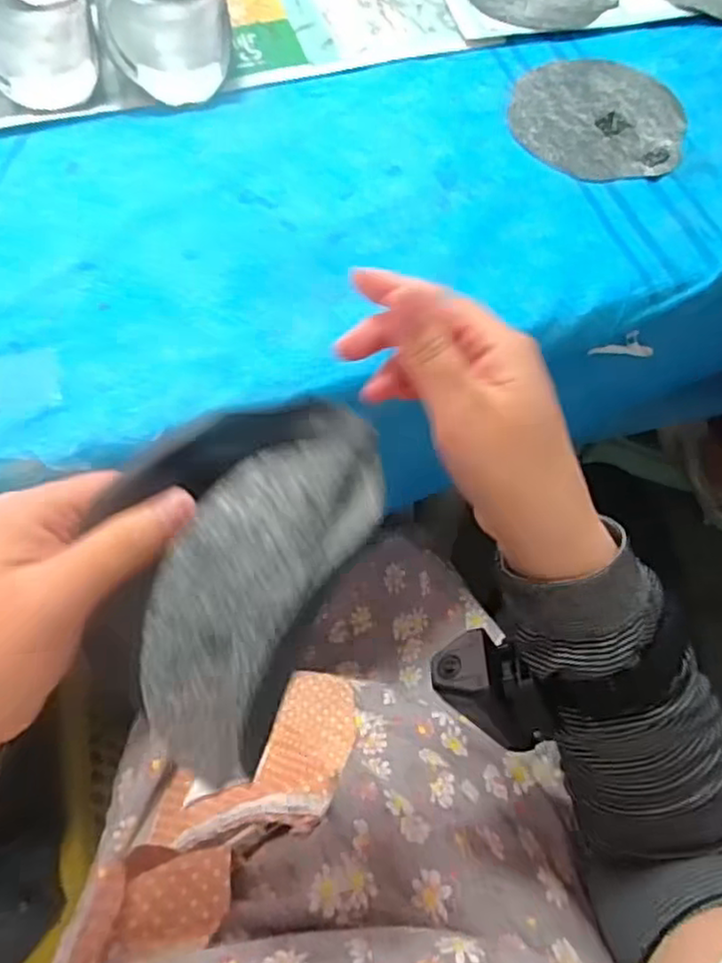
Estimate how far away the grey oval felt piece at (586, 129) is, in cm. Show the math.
Opposite edges: (507, 121), (687, 121)
Real size ≈ 15.0 cm
Size in the image = 687 − 507 = 180 px
Focal length ≈ 690 px
Depth = focal length × real size ÷ size in the image = 690 × 15.0 ÷ 180 = 57.5 cm
